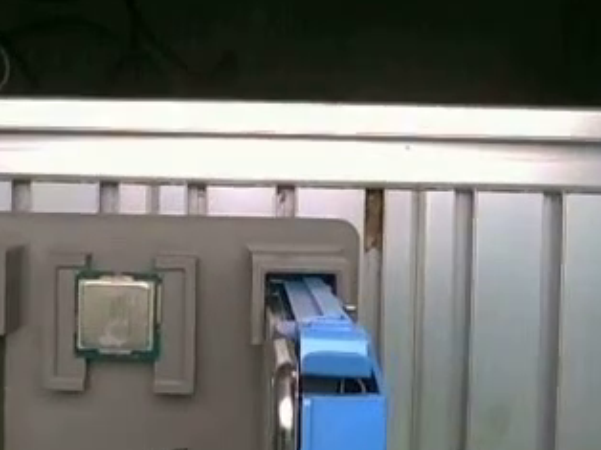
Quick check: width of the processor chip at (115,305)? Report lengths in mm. 34 mm.
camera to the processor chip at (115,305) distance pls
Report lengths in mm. 322 mm.
